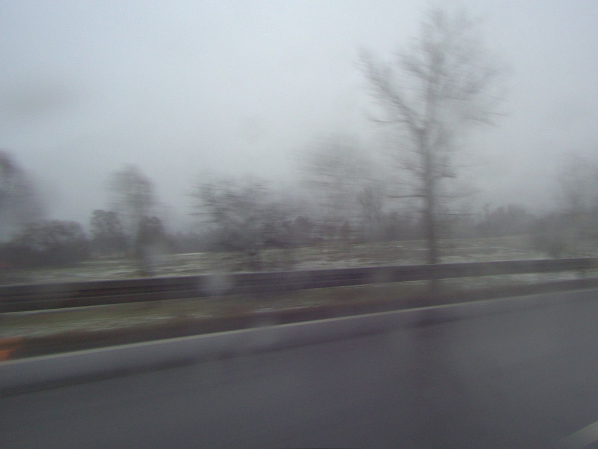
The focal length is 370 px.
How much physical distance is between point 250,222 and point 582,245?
936 inches

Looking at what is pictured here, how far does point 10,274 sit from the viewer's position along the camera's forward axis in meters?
1.92

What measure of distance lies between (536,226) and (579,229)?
1001 inches

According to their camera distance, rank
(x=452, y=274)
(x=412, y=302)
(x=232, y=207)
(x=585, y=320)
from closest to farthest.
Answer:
(x=585, y=320) < (x=412, y=302) < (x=452, y=274) < (x=232, y=207)

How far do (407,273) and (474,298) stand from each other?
5.17ft

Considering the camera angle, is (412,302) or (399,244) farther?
(399,244)

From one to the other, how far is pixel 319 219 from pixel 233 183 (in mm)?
21643

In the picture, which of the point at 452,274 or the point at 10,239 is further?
the point at 452,274

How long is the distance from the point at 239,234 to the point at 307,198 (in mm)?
21673

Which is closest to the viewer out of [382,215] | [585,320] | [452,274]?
[585,320]

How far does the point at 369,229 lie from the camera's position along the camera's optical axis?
14520mm

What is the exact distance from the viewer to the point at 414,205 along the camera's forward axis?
29763 mm

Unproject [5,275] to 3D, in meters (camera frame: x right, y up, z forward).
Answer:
(-1.44, -0.24, 1.91)

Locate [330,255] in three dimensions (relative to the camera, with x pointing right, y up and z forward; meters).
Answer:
(1.30, -1.22, 15.20)

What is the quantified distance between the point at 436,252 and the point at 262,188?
16.7m

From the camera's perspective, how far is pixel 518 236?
8.69 metres

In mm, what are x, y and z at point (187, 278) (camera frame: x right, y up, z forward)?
(-1588, -732, 5350)

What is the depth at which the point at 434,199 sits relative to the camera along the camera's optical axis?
29.2 m

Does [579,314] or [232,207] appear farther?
[232,207]

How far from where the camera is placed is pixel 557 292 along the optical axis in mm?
8301

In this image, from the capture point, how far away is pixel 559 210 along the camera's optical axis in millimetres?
19526

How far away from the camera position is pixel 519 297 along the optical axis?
7.66m

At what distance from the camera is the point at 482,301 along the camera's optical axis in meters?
7.35
